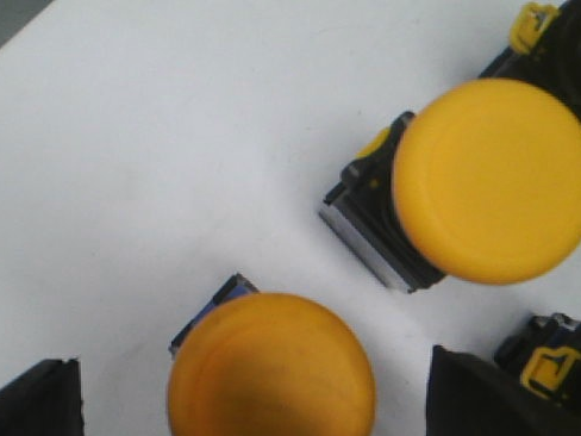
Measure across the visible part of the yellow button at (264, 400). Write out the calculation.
True span ≈ 3.7 cm
Endpoints: (168, 400), (374, 400)
Span in pixels = 374 - 168 = 206 px
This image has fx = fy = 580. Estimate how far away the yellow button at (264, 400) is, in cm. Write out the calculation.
Depth = focal length · true span / span in pixels = 580 · 3.7 / 206 = 10.4 cm
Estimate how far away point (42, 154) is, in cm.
17.7
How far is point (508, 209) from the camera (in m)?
0.108
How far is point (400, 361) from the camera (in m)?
0.182
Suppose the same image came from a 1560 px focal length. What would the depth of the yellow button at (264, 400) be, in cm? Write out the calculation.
Depth = focal length · true span / span in pixels = 1560 · 3.7 / 206 = 28.0 cm
